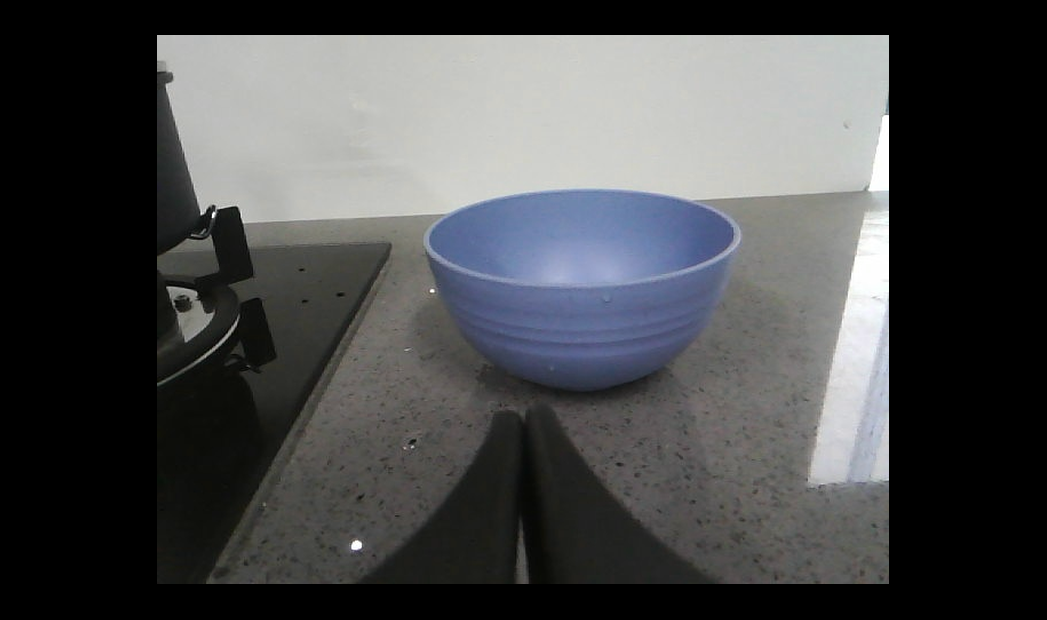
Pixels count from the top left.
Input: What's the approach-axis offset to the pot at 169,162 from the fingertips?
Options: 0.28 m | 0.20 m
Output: 0.20 m
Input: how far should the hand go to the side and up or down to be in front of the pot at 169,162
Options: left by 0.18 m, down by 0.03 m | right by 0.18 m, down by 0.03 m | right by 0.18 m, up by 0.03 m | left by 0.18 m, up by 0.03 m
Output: left by 0.18 m, up by 0.03 m
